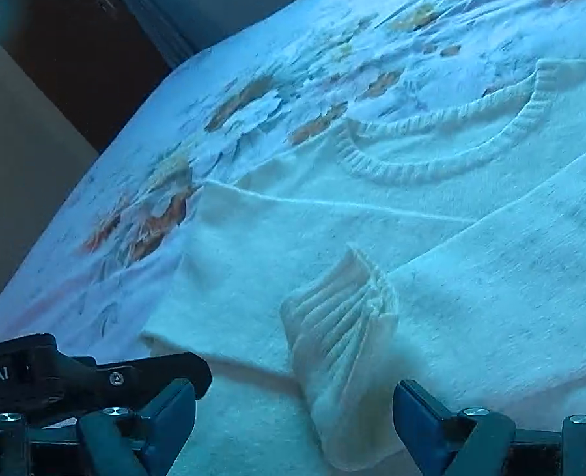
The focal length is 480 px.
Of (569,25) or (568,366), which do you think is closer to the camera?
(568,366)

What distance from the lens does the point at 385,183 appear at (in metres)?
0.303

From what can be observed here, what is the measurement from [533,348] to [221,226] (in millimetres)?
260

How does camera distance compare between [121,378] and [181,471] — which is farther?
[181,471]

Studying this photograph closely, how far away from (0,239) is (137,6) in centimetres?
132.5

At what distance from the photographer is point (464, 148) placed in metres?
0.285

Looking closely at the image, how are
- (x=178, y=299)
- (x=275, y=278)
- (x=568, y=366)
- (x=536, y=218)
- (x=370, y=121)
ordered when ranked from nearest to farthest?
(x=568, y=366) < (x=536, y=218) < (x=275, y=278) < (x=178, y=299) < (x=370, y=121)

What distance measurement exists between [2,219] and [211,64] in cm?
175.1

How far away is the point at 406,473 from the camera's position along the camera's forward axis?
160mm

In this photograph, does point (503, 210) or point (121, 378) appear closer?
point (121, 378)

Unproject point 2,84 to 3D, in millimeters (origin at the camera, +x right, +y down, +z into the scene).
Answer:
(-1617, -883, 2277)

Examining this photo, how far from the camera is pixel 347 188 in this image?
0.321m

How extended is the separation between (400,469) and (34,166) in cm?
270.6

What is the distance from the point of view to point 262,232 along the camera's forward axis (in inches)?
13.32

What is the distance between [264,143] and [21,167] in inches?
93.27

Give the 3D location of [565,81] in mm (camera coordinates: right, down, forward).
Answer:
(171, -101, 261)

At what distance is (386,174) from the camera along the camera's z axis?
0.306 m

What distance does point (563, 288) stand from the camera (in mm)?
174

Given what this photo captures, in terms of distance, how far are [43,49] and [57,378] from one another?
2.676 metres

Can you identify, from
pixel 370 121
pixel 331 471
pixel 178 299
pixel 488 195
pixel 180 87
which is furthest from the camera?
pixel 180 87

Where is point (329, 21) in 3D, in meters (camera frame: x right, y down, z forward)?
(0.057, -0.346, 0.722)

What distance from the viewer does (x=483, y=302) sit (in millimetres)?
194

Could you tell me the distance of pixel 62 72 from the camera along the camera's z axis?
231.4cm
